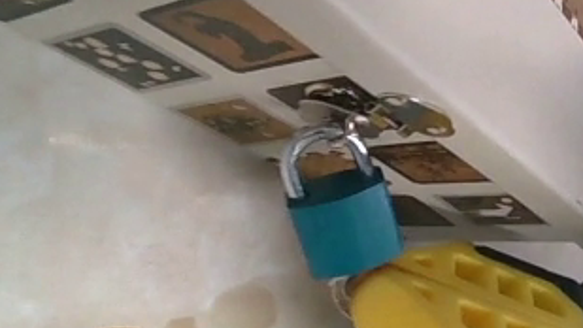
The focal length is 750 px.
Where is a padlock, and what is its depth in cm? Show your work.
Pixel: (344, 219)
Endpoints: (290, 214), (385, 183)
Apparent size = √((385 - 290)² + (214 - 183)²) = 100 px
Physical size ≈ 2.4 cm
Depth = focal length · physical size / apparent size = 750 · 2.4 / 100 = 18.0 cm
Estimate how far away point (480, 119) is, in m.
0.158
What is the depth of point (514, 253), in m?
0.302
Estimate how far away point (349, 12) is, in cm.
12.7
